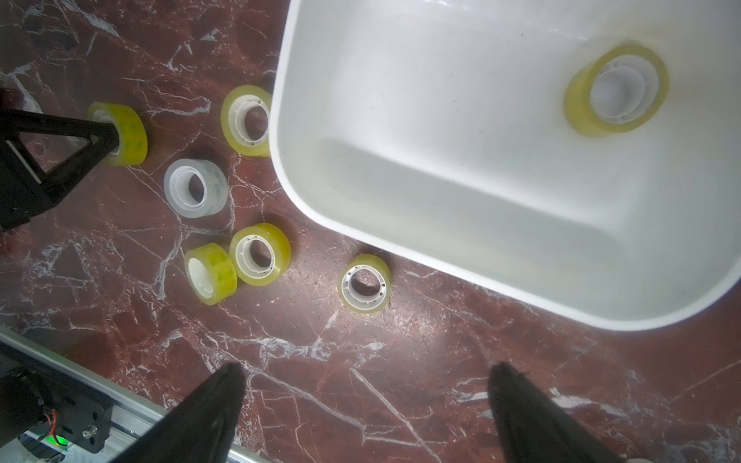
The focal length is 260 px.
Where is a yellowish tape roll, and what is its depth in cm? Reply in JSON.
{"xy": [616, 92], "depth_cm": 16.7}
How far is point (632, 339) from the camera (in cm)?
19.7
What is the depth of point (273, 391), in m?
0.262
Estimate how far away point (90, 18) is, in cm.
22.5
